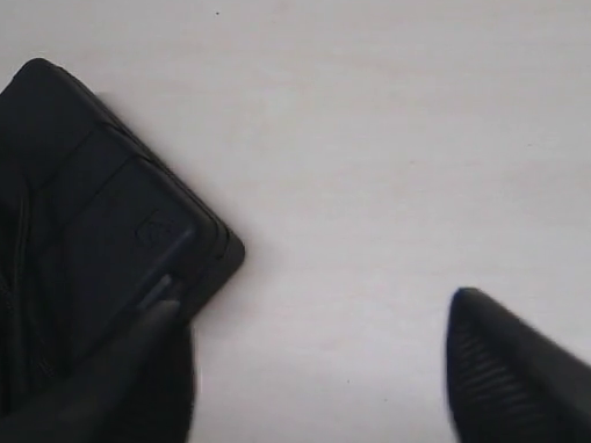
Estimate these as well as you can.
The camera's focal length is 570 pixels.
Determine the additional camera distance of point (490, 244) over point (494, 372). Measure in centimeters. Round it.
20
distance from camera to point (487, 17)? Measure in centimeters. Round it.
34
Tell me if point (175, 365) is farther away than point (556, 67). True or false?
false
From where this photo was taken, how far away is point (355, 278)? Measure in centimeters. Round it.
32
Find the depth of point (175, 144). Measure in centimeters. Round it.
40
Say how far point (355, 278) is from point (556, 67). Measure in centimeters. Round it.
16
